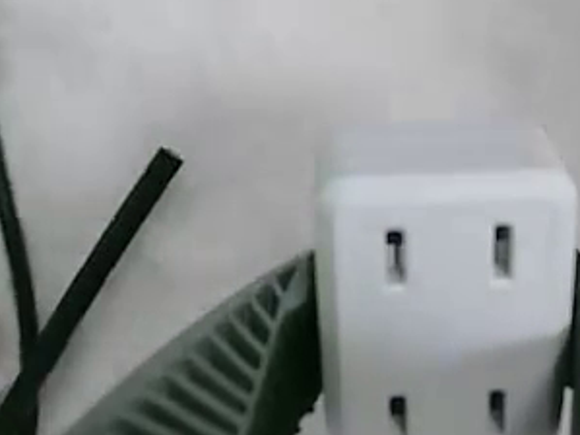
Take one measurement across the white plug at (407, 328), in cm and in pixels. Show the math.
Physical span ≈ 3.1 cm
Opposite edges: (321, 328), (567, 328)
Span in the image = 567 - 321 = 246 px
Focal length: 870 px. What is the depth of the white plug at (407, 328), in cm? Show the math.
Depth = focal length × physical span / span in the image = 870 × 3.1 / 246 = 11.0 cm
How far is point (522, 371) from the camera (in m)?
0.112
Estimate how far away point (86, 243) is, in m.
0.164
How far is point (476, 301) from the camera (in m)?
0.109
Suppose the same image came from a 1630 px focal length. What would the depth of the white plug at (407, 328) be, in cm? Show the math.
Depth = focal length × physical span / span in the image = 1630 × 3.1 / 246 = 20.5 cm
